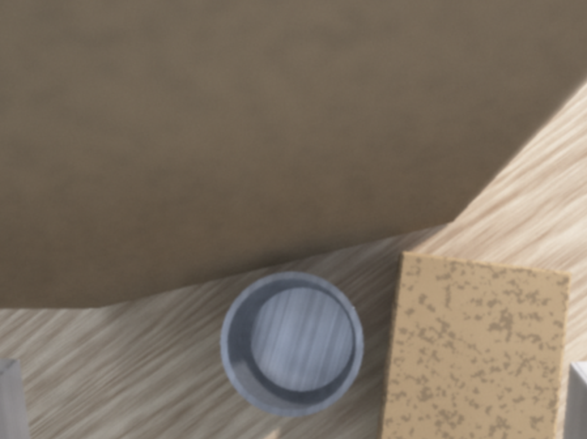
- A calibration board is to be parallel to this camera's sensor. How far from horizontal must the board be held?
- 10°.
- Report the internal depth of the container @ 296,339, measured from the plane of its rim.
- 1 in.
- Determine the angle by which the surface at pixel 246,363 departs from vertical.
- 5°.
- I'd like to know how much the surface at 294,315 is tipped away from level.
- 0°.
